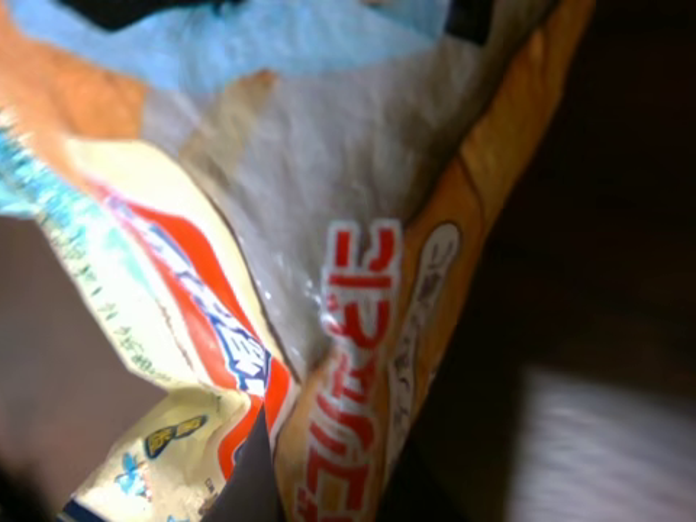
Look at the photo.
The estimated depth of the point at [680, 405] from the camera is 80 millimetres.
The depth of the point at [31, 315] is 269 millimetres.
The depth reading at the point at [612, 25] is 70 millimetres.
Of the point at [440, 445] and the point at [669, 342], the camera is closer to the point at [669, 342].
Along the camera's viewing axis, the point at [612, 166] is 75 millimetres out.
